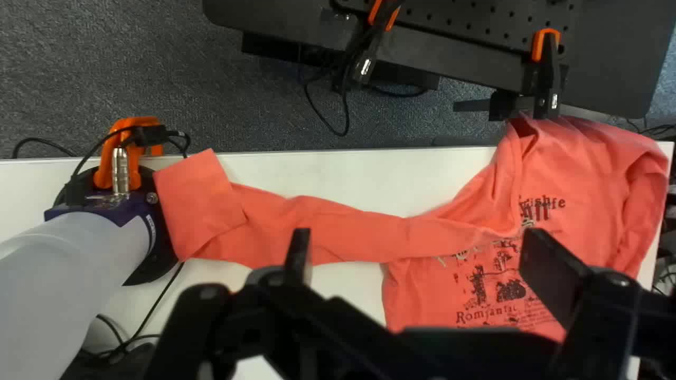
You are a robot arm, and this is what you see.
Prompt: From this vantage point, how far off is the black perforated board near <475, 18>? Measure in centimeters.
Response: Somewhere near 47.1 centimeters.

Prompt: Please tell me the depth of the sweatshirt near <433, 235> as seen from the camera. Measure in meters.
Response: 0.557 meters, roughly.

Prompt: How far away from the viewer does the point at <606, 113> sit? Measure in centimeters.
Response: Maybe 54.4 centimeters.

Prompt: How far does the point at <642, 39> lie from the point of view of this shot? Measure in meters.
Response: I'd estimate 0.530 meters.

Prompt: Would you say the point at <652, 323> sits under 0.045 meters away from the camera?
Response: no

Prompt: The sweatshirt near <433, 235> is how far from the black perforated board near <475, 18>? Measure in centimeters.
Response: It comes to 28.8 centimeters.

